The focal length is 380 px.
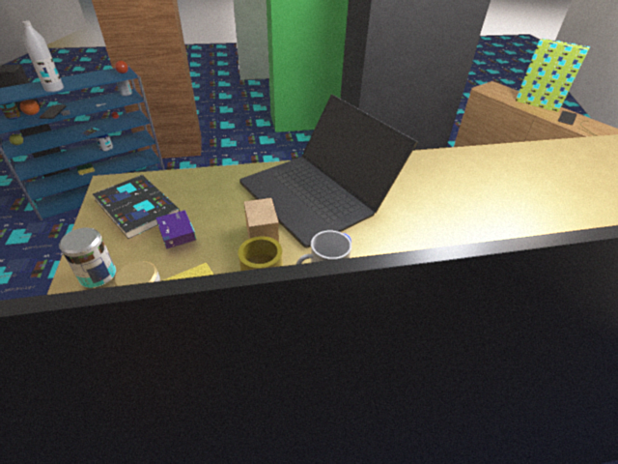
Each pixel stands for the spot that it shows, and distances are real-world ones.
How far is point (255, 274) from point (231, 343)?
0.105 metres

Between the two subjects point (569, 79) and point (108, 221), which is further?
point (569, 79)

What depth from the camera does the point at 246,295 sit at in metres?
0.388

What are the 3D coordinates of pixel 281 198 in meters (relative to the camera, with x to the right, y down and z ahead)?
(-0.074, -0.090, 1.037)

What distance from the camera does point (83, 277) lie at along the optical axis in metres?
0.785

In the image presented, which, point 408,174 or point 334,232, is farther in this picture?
point 408,174

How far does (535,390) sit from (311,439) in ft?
1.433

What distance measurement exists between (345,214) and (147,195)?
0.524 m

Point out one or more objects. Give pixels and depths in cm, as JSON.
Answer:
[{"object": "can", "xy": [88, 257], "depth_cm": 75.5}, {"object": "box", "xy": [176, 229], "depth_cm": 90.9}]

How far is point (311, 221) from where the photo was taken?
3.179 feet

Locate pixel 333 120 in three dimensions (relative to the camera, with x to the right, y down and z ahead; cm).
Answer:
(7.1, -32.4, 111.6)

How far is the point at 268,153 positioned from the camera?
2.901 metres

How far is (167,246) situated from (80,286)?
0.193 meters

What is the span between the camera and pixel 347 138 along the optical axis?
42.44 inches

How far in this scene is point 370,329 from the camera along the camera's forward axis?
0.476 m

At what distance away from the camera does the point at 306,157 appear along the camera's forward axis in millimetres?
1183

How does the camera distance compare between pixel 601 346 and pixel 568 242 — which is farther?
pixel 601 346

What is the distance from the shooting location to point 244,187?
1081 millimetres
